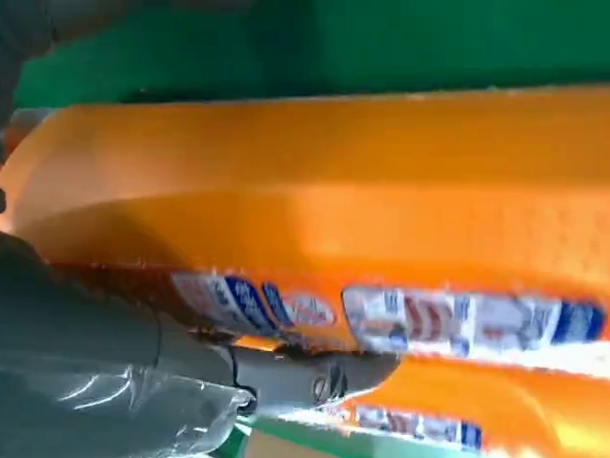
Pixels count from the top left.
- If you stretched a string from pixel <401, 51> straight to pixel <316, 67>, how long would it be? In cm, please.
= 2.2
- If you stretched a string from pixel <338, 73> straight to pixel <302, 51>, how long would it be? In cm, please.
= 1.1
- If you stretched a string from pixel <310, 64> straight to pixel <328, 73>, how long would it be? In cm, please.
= 0.5
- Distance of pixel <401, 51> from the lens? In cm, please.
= 10.0
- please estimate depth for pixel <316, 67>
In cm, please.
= 11.0
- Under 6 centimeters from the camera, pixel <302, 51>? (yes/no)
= No
